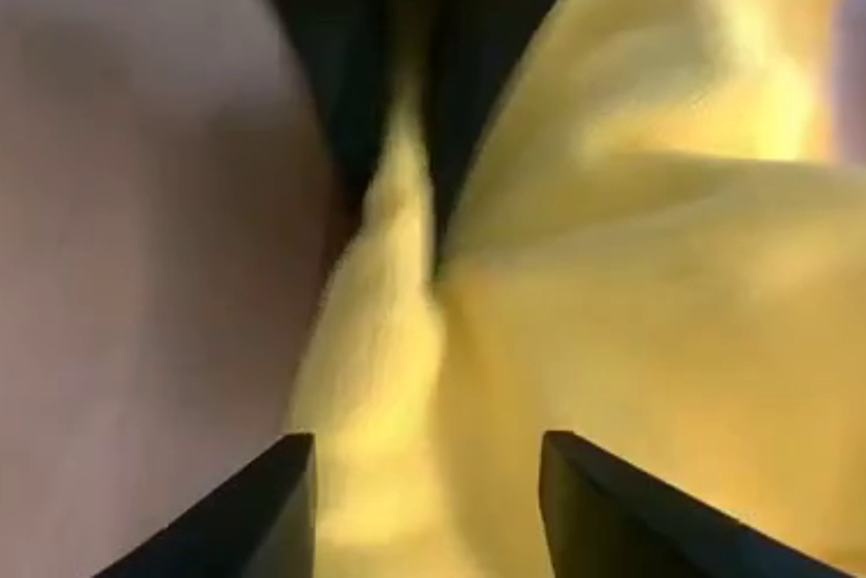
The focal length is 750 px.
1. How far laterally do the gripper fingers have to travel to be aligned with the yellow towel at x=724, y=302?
My estimate is 62 millimeters to the right.
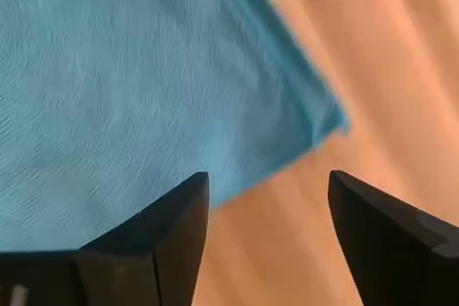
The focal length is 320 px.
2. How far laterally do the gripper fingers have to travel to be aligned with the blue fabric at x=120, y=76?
My estimate is 68 millimeters to the left.
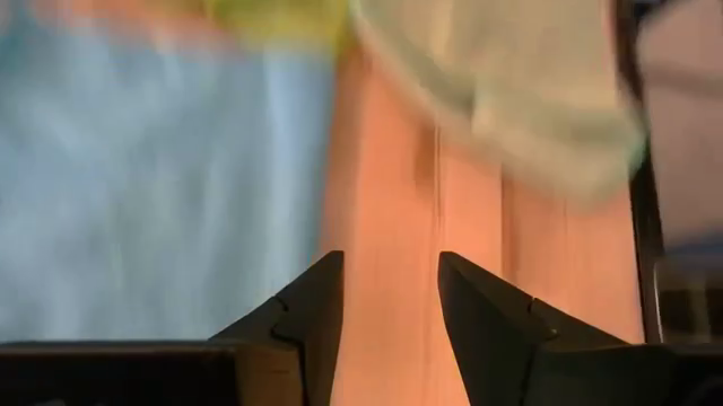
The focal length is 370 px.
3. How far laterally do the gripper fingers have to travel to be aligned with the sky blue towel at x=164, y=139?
My estimate is 115 millimeters to the left.
